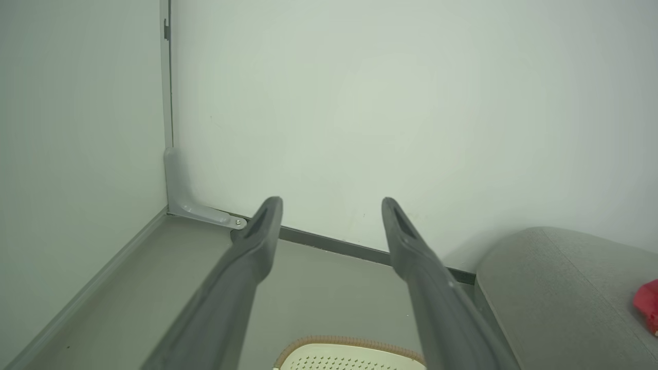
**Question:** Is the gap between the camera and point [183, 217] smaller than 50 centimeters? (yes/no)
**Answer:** No.

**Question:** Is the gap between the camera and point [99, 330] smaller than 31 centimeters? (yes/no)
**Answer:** No.

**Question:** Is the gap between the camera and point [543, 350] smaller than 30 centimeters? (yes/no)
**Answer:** No.

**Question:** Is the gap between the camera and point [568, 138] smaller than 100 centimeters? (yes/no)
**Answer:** Yes.

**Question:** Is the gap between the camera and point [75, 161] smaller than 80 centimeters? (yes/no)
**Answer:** Yes.

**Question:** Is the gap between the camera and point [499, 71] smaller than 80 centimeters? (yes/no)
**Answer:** Yes.

